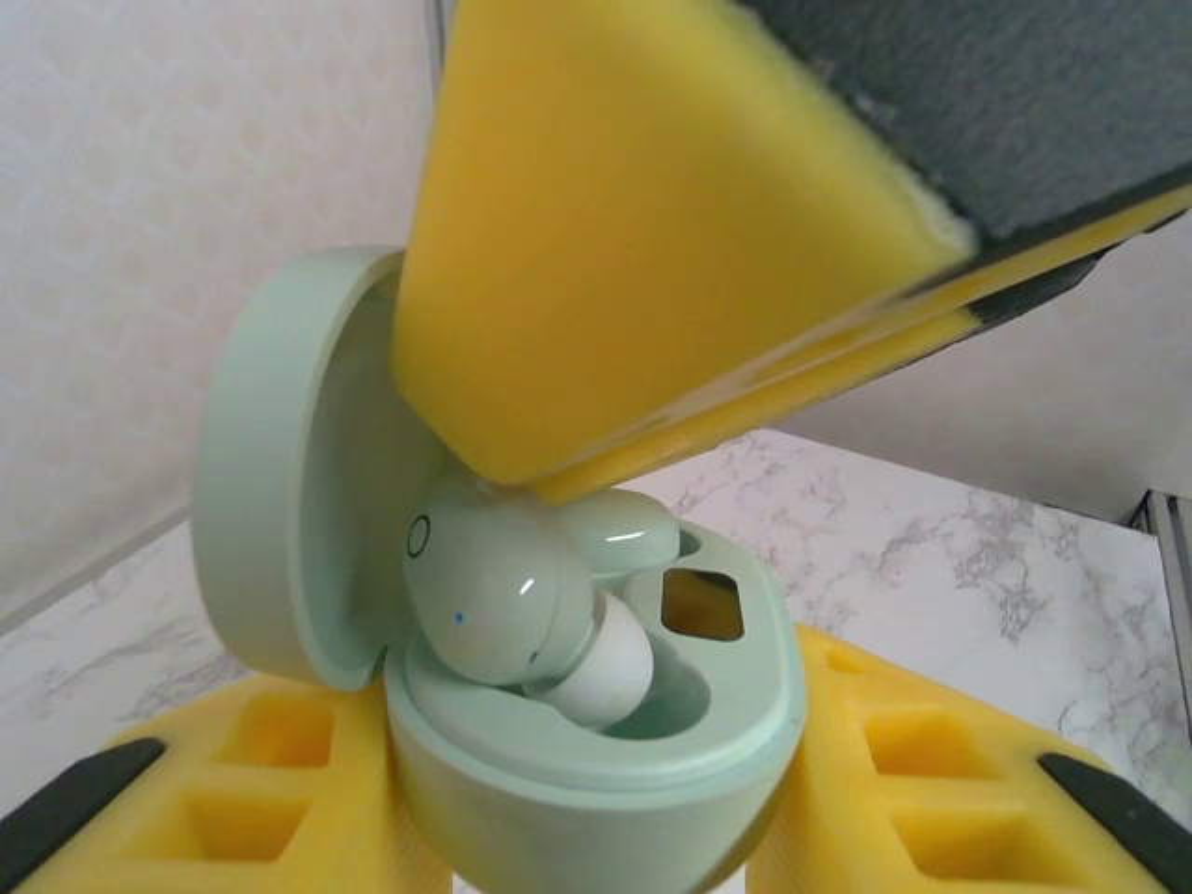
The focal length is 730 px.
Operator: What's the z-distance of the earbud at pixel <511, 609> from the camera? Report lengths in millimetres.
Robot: 62 mm
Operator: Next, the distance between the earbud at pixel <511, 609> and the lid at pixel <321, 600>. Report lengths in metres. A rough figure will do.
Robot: 0.02 m
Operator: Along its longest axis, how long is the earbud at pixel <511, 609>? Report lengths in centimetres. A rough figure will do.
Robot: 3 cm
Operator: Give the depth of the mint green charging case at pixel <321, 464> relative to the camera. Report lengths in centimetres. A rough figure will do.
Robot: 6 cm
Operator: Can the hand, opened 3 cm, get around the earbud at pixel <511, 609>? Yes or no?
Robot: Yes
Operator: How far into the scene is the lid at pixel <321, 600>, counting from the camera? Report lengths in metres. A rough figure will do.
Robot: 0.06 m
